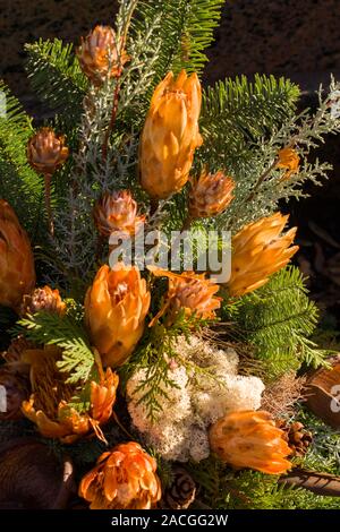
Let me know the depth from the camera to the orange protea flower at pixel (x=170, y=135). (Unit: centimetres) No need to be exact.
97 cm
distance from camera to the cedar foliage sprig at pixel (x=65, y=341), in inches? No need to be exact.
38 in
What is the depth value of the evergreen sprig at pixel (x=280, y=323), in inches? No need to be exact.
43 in
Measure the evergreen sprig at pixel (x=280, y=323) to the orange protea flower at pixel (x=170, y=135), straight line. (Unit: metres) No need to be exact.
0.22 m
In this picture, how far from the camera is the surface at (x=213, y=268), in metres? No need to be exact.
1.04 m
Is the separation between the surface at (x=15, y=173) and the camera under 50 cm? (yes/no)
No
